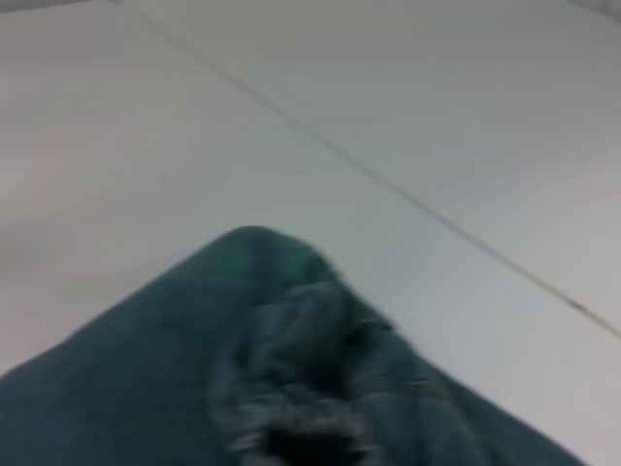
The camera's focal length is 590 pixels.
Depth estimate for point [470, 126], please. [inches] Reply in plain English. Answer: Roughly 22.7 inches from the viewpoint.
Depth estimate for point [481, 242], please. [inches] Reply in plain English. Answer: Roughly 16.9 inches from the viewpoint.
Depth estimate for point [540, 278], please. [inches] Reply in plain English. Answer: Roughly 15.8 inches from the viewpoint.
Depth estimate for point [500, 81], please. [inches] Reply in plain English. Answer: Roughly 26.5 inches from the viewpoint.
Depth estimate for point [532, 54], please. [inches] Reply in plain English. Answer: Roughly 29.3 inches from the viewpoint.
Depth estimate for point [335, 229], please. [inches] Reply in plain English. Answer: Roughly 16.9 inches from the viewpoint.
